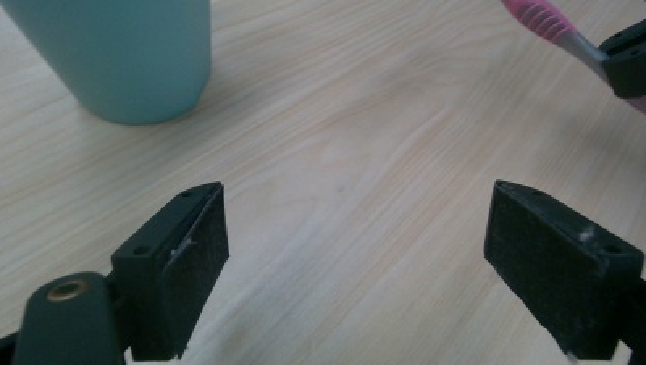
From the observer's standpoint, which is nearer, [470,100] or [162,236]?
[162,236]

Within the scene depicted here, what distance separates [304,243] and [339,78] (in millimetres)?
116

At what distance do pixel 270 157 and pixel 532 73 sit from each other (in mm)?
215

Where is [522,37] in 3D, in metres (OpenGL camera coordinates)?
(0.166, 0.121, -0.289)

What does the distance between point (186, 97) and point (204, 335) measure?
0.382 feet

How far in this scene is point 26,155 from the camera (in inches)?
6.38

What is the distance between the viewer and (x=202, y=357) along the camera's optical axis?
0.131 meters

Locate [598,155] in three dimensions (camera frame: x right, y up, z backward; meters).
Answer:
(0.180, 0.017, -0.227)

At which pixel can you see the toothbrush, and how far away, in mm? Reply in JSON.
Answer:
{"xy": [548, 21], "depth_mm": 160}

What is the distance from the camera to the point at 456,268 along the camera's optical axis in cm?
16.7

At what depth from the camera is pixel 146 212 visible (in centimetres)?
15.7

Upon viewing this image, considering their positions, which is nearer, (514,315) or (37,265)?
(37,265)

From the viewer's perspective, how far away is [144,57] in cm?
14.6

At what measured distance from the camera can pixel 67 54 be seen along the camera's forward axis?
140mm

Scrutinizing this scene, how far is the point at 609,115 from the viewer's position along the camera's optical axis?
0.251m

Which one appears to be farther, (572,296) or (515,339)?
(515,339)

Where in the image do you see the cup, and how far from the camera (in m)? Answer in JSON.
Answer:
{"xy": [120, 46], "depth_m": 0.137}

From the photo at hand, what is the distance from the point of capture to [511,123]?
22.9 centimetres

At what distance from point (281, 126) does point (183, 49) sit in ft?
0.205
